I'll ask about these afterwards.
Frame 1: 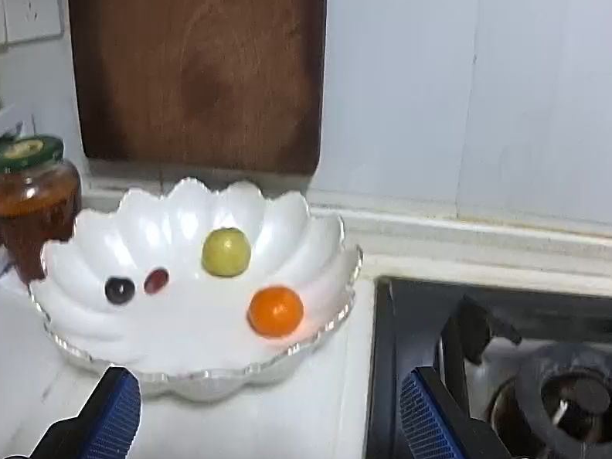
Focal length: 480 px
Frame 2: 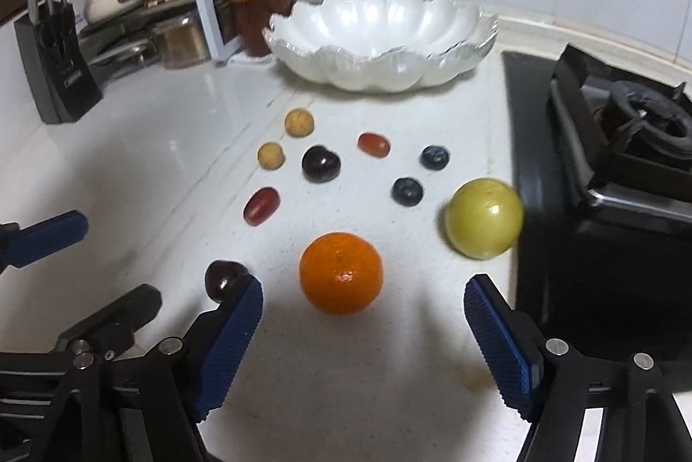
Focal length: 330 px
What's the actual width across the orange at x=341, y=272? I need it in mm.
I'd estimate 44mm.
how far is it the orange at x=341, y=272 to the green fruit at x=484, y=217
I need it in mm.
Looks like 82mm.
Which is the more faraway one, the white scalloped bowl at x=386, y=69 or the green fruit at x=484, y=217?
The white scalloped bowl is the more distant one.
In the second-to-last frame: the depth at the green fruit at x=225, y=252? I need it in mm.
About 454mm.
